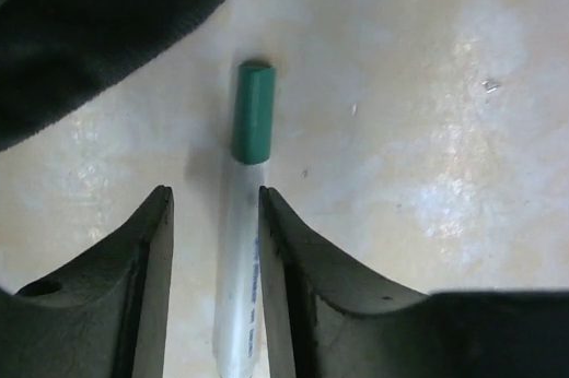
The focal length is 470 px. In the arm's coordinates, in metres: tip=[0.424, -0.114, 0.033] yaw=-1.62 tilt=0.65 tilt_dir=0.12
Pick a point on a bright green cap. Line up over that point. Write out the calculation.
Bright green cap: at (252, 127)
Going straight down, the gripper lands at: (221, 184)
Gap right in the picture ~ 0.010 m
Gap up in the picture ~ 0.023 m
Picture right, in the arm's axes = (cos(yaw), sin(yaw)) = (cos(-1.62), sin(-1.62)) = (-0.049, -0.999)
Picture up, in the arm's axes = (-sin(yaw), cos(yaw)) = (0.999, -0.049)
Move = gap right * picture right + gap up * picture up = 0.010 * (-0.049, -0.999) + 0.023 * (0.999, -0.049) = (0.022, -0.011) m
New position = tip + move = (0.424, -0.114) + (0.022, -0.011) = (0.446, -0.125) m
Distance to move = sqrt(0.022**2 + (-0.011)**2) = 0.025 m
Already lined up (within 0.02 m)? 0.025 >= 0.02, so no
